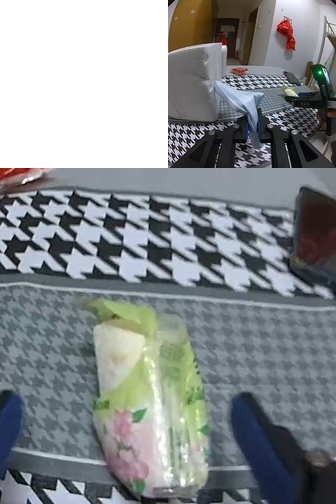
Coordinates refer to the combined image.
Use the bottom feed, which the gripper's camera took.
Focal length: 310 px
Width-wise, the tissue pack at (151, 397) comes in at 4.6 cm.
From the viewpoint of this photo, the red packet at (21, 168) is 27.4 cm away.
Measured from the camera, the dark phone at (332, 244) is 22.0 cm away.
A straight line from the red packet at (21, 168) to the tissue pack at (151, 397) would be 26.1 cm long.
